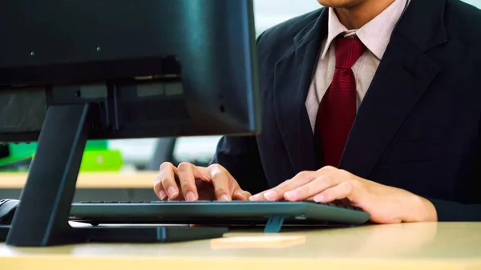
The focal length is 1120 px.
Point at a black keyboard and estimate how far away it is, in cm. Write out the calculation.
Pixel: (215, 213)
Opposite edges: (70, 211), (369, 215)
Size in pixels = √((369 − 70)² + (215 − 211)²) = 299 px
True size ≈ 31.3 cm
Depth = focal length × true size / size in pixels = 1120 × 31.3 / 299 = 117.2 cm
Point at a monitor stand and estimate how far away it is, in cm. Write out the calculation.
Pixel: (61, 190)
Opposite edges: (34, 159), (208, 238)
Size in pixels = √((208 − 34)² + (238 − 159)²) = 191 px
True size ≈ 18.6 cm
Depth = focal length × true size / size in pixels = 1120 × 18.6 / 191 = 109.1 cm
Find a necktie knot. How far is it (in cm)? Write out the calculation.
Pixel: (348, 52)
Opposite edges: (339, 67), (356, 37)
Size in pixels = √((356 − 339)² + (67 − 37)²) = 34 px
True size ≈ 5.0 cm
Depth = focal length × true size / size in pixels = 1120 × 5.0 / 34 = 164.7 cm
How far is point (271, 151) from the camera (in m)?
1.692
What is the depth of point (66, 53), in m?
1.123
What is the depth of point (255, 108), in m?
1.092
